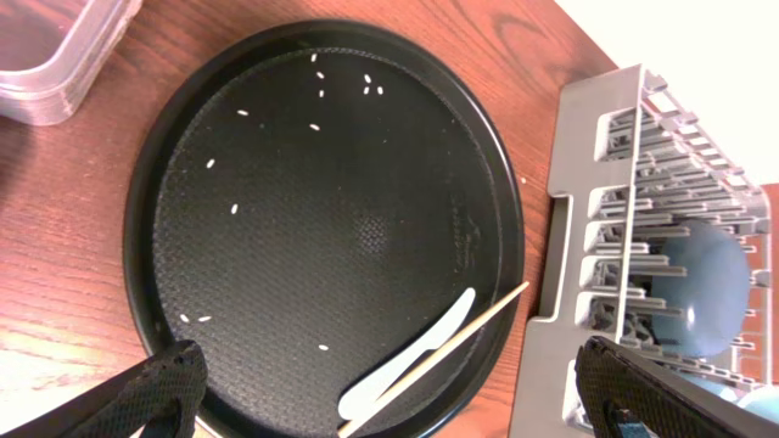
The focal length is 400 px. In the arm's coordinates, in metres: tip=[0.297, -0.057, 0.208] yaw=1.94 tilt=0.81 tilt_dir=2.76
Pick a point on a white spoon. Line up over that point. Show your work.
White spoon: pixel (366, 391)
Where the gripper would land: (209, 294)
Error right in the picture ≈ 0.123 m
Error up in the picture ≈ -0.083 m
Picture right, in the arm's axes = (cos(yaw), sin(yaw)) = (cos(1.94), sin(1.94)) = (-0.361, 0.933)
Picture up, in the arm's axes = (-sin(yaw), cos(yaw)) = (-0.933, -0.361)
Move = error right × picture right + error up × picture up = 0.123 × (-0.361, 0.933) + (-0.083) × (-0.933, -0.361) = (0.033, 0.145) m
Goal = tip + move = (0.297, -0.057) + (0.033, 0.145) = (0.330, 0.088) m
Length of the move = √(0.033² + 0.145²) = 0.149 m
Already lined up (within 0.02 m)? 0.149 ≥ 0.02, so no
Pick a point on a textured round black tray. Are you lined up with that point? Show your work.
Textured round black tray: pixel (371, 225)
Where the gripper would land: (209, 294)
Error right in the picture ≈ 0.128 m
Error up in the picture ≈ 0.054 m
Picture right, in the arm's axes = (cos(yaw), sin(yaw)) = (cos(1.94), sin(1.94)) = (-0.361, 0.933)
Picture up, in the arm's axes = (-sin(yaw), cos(yaw)) = (-0.933, -0.361)
Move = error right × picture right + error up × picture up = 0.128 × (-0.361, 0.933) + 0.054 × (-0.933, -0.361) = (-0.097, 0.100) m
Goal = tip + move = (0.297, -0.057) + (-0.097, 0.100) = (0.200, 0.043) m
Length of the move = √((-0.097)² + 0.100²) = 0.139 m
Lined up (within 0.02 m)? 0.139 ≥ 0.02, so no
